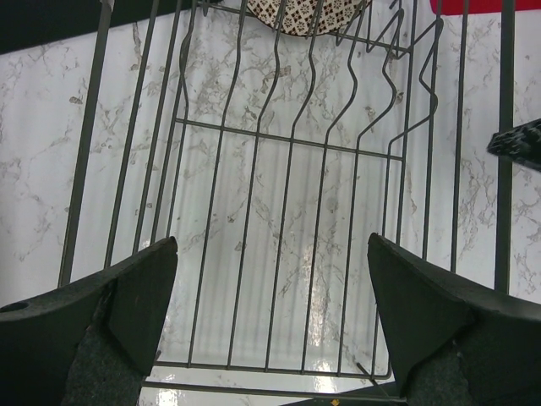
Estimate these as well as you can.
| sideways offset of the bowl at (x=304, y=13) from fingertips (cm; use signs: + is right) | 2.8 |
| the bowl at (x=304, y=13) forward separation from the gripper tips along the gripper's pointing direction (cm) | 23.7 |
